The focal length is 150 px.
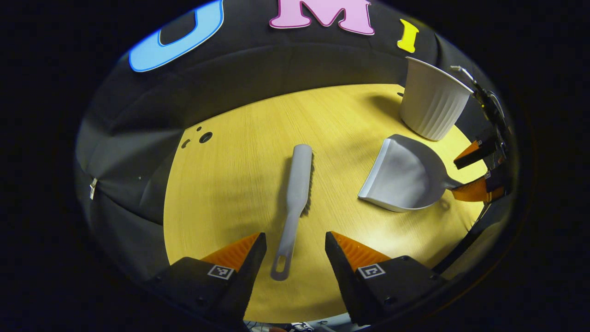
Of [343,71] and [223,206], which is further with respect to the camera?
[343,71]

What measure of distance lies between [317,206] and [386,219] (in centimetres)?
13.8

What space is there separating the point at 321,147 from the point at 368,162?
11.7 cm

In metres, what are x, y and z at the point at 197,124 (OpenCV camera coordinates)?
(-0.389, -0.202, 0.469)

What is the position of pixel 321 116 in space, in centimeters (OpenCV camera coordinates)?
(7.8, -17.6, 41.0)

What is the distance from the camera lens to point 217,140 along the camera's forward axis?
40.2cm

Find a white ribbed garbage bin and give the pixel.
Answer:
(431,103)

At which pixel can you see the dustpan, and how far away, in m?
(405, 177), 0.260 m

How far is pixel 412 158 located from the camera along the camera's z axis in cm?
27.4

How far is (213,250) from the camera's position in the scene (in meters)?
0.220

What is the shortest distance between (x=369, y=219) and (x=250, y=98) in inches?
21.66

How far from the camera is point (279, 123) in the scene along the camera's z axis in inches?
16.18

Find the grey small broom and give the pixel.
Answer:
(299, 175)

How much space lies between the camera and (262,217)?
0.258 m

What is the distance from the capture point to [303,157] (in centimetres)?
27.0

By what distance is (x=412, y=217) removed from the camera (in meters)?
0.212

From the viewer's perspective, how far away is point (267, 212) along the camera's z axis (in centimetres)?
26.3

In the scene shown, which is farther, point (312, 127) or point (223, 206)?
point (312, 127)

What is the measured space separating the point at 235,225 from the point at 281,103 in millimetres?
450

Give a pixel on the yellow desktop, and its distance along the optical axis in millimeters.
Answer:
[239, 184], 305 millimeters

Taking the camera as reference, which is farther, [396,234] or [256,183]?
[256,183]
